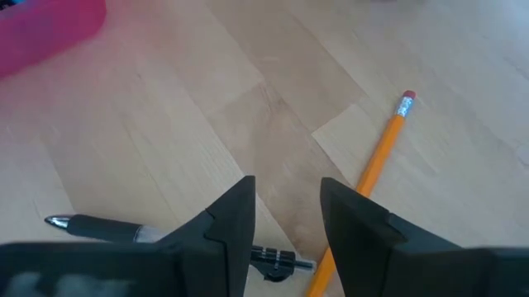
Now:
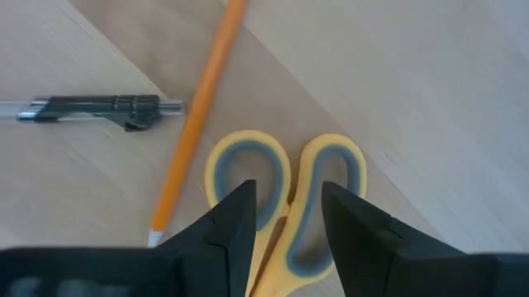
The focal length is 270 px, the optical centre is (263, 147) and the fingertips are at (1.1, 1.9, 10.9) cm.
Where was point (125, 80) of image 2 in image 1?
[268, 232]
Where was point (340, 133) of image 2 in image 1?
out of view
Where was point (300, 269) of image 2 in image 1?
out of view
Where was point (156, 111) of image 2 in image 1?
[292, 267]
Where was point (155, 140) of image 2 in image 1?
[285, 291]
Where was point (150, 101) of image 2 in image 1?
[289, 258]
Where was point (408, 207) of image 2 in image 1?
out of view
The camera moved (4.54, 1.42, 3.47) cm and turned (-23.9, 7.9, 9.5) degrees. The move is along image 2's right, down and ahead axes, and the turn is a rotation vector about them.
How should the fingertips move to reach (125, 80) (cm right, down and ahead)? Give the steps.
Match in image 1: (268, 232)
Lens distortion: small
With the camera's turn undone = (268, 232) rotated by (23.9, -7.9, -9.5) degrees = (235, 118)
Shift in x = 235 - 125 = 110 px
Pixels from centre = 235 - 263 = -28 px
Depth = (focal length × move right - pixels from centre × move ahead) / shift = (270 × 4.54 - (-28) × 3.47) / 110 = (1225.8 - (-97.16)) / 110 = 1322.96 / 110 = 12.0 cm
Right of the camera = (x - centre x) × depth / focal length = (125 - 263) × 12.0 / 270 = -6.1 cm
Down from the camera = (y - centre y) × depth / focal length = (80 - 147) × 12.0 / 270 = -3.0 cm
Offset = (right, down, depth) - fingertips = (-6.1, -3.0, 12.0) - (1.1, 1.9, 10.9) = (-7.2, -4.9, 1.1) cm
Is that point where the fingertips would close? no
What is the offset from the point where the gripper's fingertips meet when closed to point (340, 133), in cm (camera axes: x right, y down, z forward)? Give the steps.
Match in image 1: out of view, so can't triangulate
Depth by eye ≈ 12.7 cm
Right of the camera = (x - centre x) × depth / focal length = (340 - 263) × 12.7 / 270 = 3.6 cm
Down from the camera = (y - centre y) × depth / focal length = (133 - 147) × 12.7 / 270 = -0.7 cm
Offset = (right, down, depth) - fingertips = (3.6, -0.7, 12.7) - (1.1, 1.9, 10.9) = (2.5, -2.6, 1.8) cm
Is that point where the fingertips would close? no
